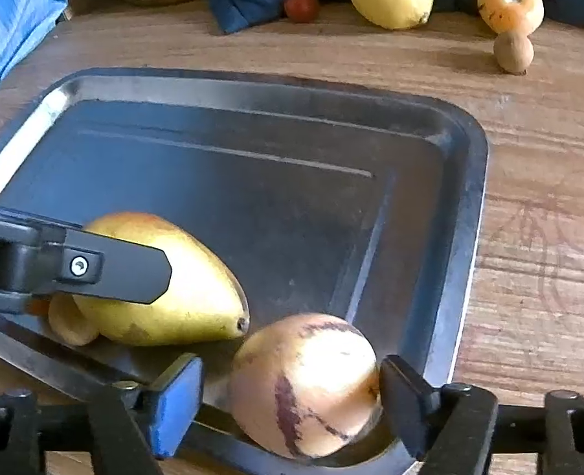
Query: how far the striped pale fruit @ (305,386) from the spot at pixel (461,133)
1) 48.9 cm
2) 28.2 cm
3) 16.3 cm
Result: 3) 16.3 cm
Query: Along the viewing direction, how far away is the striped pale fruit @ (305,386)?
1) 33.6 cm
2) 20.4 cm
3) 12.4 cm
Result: 3) 12.4 cm
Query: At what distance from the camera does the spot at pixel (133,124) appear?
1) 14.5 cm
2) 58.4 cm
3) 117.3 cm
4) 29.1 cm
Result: 4) 29.1 cm
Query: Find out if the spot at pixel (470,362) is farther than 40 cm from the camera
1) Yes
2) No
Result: 2) No
